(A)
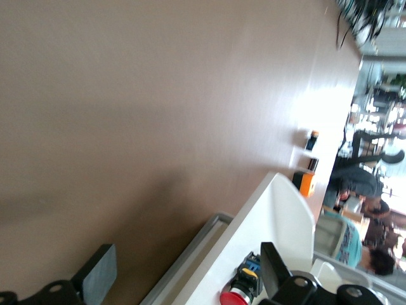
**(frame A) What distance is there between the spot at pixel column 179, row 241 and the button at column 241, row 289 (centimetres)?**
19.5 centimetres

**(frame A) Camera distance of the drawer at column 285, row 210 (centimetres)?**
35.2 centimetres

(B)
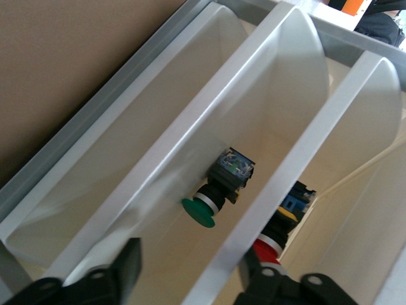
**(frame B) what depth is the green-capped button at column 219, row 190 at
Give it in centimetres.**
24.2 centimetres

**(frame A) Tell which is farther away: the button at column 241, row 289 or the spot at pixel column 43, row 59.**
the button at column 241, row 289

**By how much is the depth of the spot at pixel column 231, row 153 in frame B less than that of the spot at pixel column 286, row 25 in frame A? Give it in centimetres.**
29.6 centimetres

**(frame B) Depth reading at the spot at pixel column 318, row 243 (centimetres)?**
25.7 centimetres

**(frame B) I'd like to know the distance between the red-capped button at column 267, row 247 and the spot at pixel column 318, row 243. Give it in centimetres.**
9.3 centimetres

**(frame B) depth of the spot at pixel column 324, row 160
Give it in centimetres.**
29.2 centimetres

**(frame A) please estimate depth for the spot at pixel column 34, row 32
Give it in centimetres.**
20.5 centimetres

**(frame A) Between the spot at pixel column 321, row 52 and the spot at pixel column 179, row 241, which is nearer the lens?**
the spot at pixel column 179, row 241

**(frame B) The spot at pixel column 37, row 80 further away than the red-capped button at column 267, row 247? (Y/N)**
N

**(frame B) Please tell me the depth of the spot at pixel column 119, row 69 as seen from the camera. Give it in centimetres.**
18.6 centimetres

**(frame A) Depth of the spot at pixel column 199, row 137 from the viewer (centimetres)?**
41.0 centimetres

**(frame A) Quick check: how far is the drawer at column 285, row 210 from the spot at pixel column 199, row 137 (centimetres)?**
17.6 centimetres

